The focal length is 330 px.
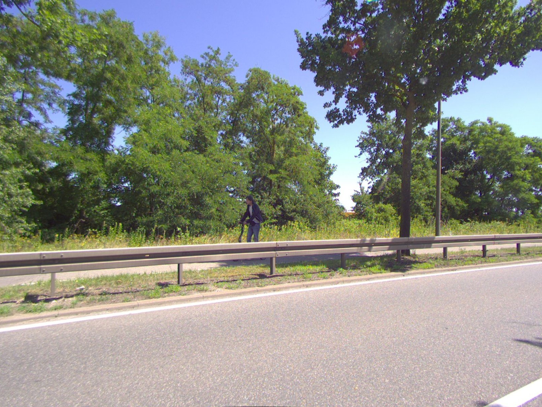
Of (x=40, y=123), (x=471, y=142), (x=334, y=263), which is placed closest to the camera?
(x=334, y=263)

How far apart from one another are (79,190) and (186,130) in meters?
5.90

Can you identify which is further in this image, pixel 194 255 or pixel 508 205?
pixel 508 205

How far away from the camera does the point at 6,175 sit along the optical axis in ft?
45.5

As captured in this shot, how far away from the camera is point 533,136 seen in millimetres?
33094

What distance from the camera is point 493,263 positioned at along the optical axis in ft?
30.9

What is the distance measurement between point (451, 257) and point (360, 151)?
77.5 feet

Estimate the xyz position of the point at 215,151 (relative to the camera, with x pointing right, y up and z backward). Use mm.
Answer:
(-3158, 2821, -18889)

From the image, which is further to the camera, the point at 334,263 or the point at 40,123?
the point at 40,123

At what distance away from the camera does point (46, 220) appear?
19222 millimetres

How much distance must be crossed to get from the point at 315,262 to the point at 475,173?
37028 mm

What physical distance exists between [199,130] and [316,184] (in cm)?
1333

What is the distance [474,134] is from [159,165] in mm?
34424

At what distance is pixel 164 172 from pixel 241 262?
7983 millimetres

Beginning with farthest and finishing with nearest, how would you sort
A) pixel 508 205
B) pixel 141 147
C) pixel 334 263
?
pixel 508 205, pixel 141 147, pixel 334 263

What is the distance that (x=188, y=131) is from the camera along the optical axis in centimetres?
1783

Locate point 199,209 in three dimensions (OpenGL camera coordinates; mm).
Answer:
(-3650, -304, -16862)

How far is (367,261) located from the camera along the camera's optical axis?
338 inches

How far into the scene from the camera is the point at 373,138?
103 ft

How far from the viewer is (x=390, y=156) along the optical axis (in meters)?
28.7

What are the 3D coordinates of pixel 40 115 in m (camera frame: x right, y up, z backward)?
(-14.99, 5.51, -21.28)

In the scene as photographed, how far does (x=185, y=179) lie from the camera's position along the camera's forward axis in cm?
1575

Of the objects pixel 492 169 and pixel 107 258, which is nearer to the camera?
pixel 107 258
